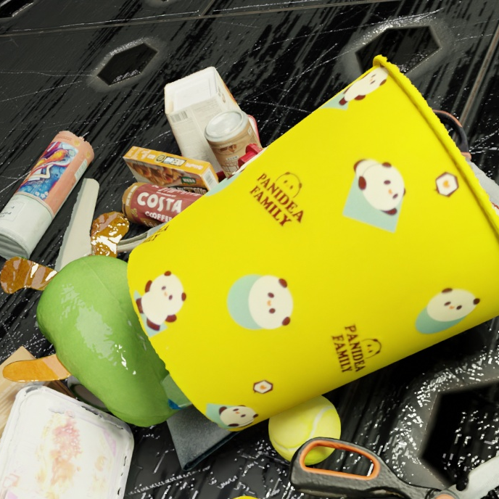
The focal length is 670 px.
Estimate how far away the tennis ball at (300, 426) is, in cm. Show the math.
Opposite edges: (273, 447), (340, 418)
Physical span: about 6.6 cm
Span in pixels = sqrt((340 - 273)^2 + (447 - 418)^2) = 73 px
Depth = focal length * physical span / span in pixels = 670 * 6.6 / 73 = 60.6 cm
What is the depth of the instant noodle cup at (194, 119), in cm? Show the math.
Opposite edges: (168, 83), (235, 171)
Physical span: about 15.2 cm
Span in pixels = sqrt((235 - 168)^2 + (171 - 83)^2) = 111 px
Depth = focal length * physical span / span in pixels = 670 * 15.2 / 111 = 91.7 cm
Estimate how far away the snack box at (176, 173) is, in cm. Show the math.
Opposite edges: (124, 160), (219, 181)
Physical span: about 13.2 cm
Span in pixels = sqrt((219 - 124)^2 + (181 - 160)^2) = 97 px
Depth = focal length * physical span / span in pixels = 670 * 13.2 / 97 = 91.2 cm
